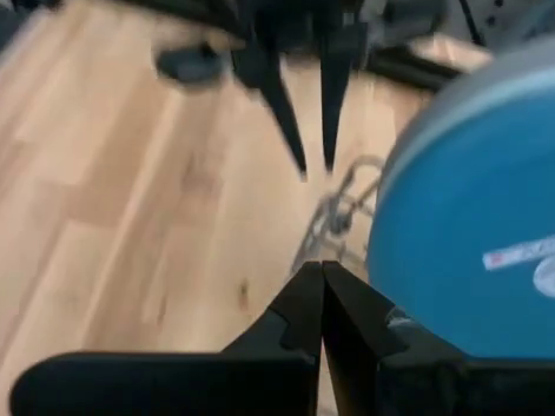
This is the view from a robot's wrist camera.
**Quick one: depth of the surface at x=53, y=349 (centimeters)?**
29.7

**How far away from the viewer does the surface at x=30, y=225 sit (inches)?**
13.5

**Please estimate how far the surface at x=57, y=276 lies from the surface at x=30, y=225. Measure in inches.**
2.2

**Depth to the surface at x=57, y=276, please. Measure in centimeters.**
32.5

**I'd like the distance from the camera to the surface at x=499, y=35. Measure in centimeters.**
248.9

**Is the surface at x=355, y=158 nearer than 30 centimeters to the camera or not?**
Nope

